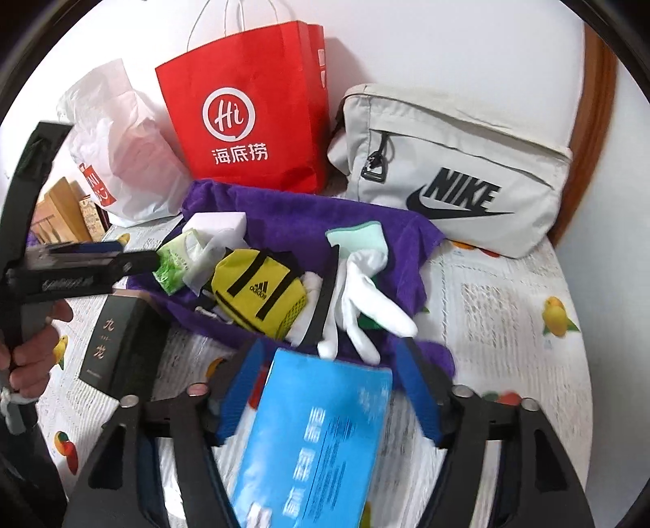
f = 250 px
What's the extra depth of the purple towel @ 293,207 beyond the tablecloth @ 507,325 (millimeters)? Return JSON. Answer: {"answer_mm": 107}
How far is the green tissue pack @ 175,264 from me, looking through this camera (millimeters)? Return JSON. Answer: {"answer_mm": 262}
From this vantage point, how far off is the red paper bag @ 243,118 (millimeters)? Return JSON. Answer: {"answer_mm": 274}
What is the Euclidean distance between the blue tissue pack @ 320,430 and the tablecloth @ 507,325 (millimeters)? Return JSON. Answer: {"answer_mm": 234}
